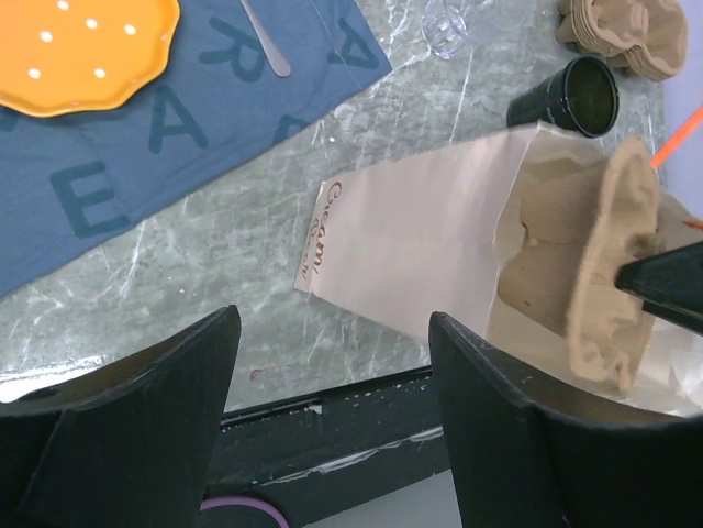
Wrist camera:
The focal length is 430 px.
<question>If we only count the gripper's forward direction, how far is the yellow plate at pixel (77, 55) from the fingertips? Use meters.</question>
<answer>0.259 meters ahead.</answer>
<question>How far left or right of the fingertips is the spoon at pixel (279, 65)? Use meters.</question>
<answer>Probably 0.067 meters left.</answer>
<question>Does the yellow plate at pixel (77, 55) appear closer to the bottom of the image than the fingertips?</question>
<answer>No.</answer>
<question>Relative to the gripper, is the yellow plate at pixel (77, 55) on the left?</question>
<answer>yes</answer>
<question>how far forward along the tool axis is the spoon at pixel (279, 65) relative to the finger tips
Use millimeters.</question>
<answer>The spoon at pixel (279, 65) is 331 millimeters ahead.</answer>
